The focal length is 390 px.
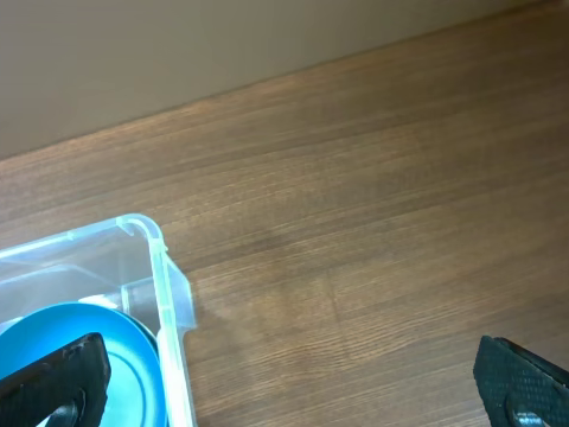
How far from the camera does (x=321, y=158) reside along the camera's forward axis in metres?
0.491

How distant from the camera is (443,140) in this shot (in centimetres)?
48.7

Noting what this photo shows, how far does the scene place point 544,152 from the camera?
469 mm

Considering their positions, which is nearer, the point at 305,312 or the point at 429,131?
the point at 305,312

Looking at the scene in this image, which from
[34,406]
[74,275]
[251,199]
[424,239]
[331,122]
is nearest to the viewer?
[34,406]

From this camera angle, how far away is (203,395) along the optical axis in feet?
1.311

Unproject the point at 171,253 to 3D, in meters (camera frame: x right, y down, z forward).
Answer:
(-0.133, 0.047, 0.461)

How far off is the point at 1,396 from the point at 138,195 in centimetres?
45.3

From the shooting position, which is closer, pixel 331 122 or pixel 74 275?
pixel 74 275

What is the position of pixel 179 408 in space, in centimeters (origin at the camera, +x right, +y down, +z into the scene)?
(-7.4, 13.7, 27.3)

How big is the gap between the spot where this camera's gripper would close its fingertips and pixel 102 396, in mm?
49

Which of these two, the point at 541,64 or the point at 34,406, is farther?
the point at 541,64

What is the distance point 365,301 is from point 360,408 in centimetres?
10.6

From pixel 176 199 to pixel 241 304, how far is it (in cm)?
15.6

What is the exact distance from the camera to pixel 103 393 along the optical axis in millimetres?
96

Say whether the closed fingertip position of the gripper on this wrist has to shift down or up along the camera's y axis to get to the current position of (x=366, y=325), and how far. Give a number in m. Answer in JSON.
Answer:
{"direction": "down", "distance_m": 0.086}

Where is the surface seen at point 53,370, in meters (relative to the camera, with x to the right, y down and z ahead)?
(-0.044, 0.030, 0.075)

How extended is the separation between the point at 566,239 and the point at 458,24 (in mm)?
343

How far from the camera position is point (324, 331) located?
0.412 m

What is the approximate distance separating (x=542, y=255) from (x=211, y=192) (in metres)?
0.396

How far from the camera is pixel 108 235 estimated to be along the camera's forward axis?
33.6 cm

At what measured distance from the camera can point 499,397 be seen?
0.274 feet

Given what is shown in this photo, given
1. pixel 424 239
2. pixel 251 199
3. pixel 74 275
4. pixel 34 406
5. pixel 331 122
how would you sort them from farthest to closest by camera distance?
pixel 331 122, pixel 251 199, pixel 424 239, pixel 74 275, pixel 34 406

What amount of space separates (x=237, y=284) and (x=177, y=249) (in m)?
0.085

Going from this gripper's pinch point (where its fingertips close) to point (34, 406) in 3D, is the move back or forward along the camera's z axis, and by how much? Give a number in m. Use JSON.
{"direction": "back", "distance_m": 0.025}

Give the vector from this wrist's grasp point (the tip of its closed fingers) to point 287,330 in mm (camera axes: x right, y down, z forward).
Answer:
(0, 92, 322)

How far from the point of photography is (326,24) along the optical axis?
489mm
